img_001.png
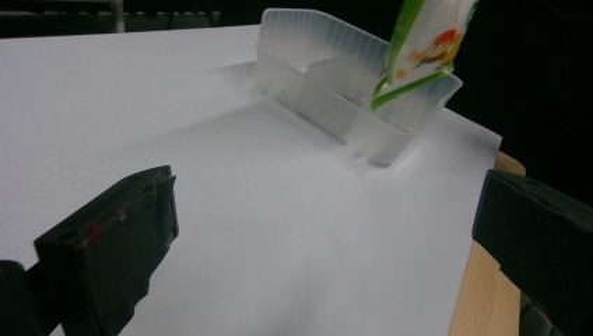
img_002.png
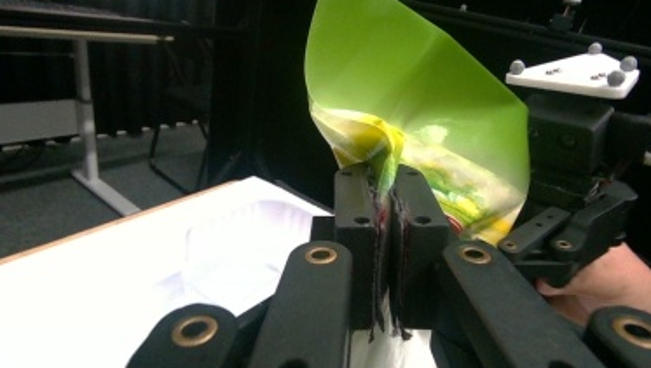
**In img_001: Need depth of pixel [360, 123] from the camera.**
About 32.7 cm from the camera.

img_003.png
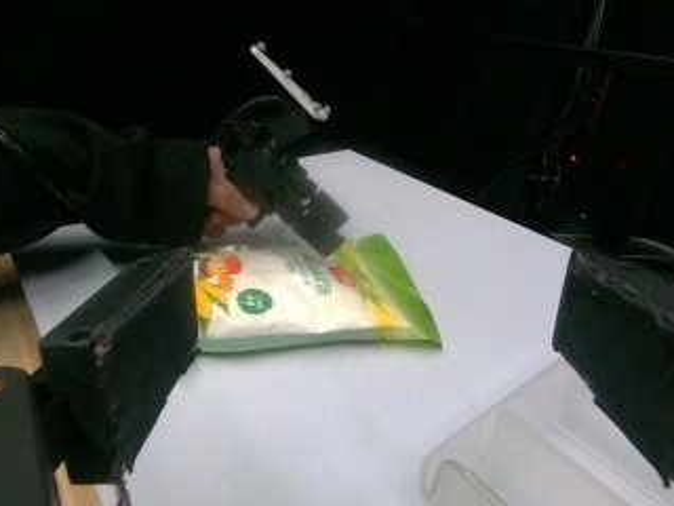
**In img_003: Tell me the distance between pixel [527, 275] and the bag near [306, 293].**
My estimate is 24.1 cm.

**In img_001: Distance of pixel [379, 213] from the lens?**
28.2 cm or so.

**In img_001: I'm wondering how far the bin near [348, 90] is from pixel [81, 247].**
It's about 44.3 cm.

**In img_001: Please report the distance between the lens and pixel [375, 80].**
I'd say 43.6 cm.

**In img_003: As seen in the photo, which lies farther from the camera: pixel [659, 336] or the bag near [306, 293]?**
The bag near [306, 293], by depth.

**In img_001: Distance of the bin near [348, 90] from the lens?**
Close to 46.1 cm.

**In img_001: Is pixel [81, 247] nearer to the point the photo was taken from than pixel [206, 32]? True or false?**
true

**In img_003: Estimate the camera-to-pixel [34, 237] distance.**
Depth: 34.3 cm.

